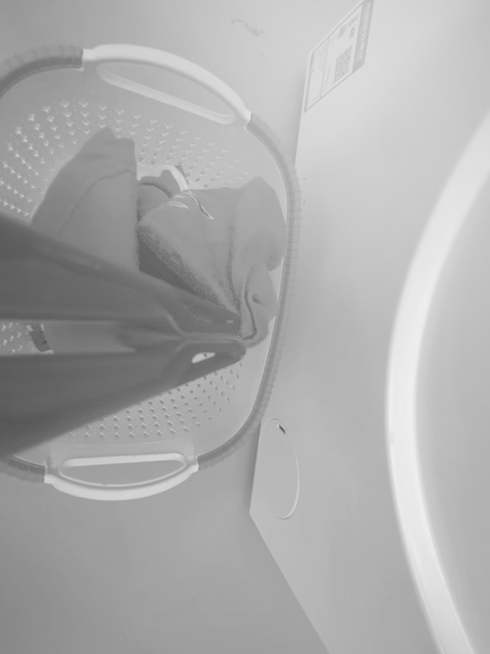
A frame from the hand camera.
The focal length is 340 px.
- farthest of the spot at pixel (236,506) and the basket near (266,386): the spot at pixel (236,506)
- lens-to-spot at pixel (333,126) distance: 35.2 centimeters
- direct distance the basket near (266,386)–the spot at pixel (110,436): 15.1 centimeters
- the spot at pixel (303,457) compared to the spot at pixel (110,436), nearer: the spot at pixel (110,436)
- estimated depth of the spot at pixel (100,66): 23.0 centimeters
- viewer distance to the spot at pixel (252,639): 54.2 centimeters
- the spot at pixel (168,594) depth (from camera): 47.1 centimeters
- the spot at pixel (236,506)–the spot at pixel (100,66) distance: 52.5 centimeters
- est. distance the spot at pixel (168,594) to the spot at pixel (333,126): 64.7 centimeters
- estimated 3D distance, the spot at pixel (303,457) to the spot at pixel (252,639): 44.7 centimeters
